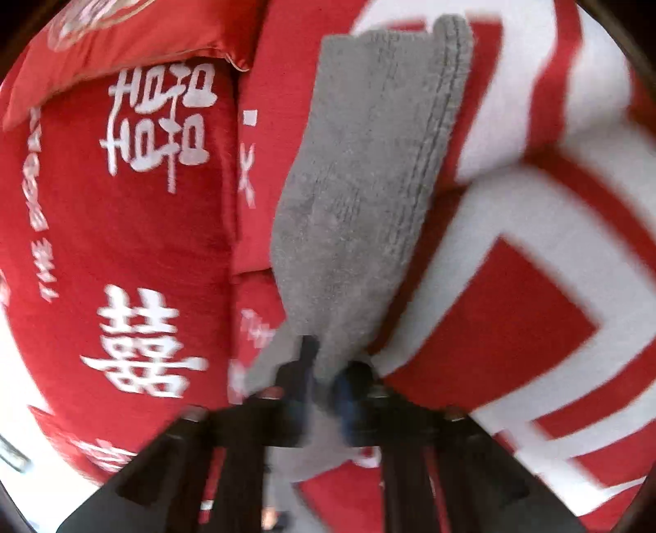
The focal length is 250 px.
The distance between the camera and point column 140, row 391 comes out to 32 cm.
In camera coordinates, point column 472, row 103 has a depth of 5 cm.
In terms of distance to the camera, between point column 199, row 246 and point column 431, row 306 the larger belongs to point column 199, row 246.
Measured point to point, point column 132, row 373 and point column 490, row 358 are 46 cm apart.
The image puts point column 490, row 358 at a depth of 8 cm.
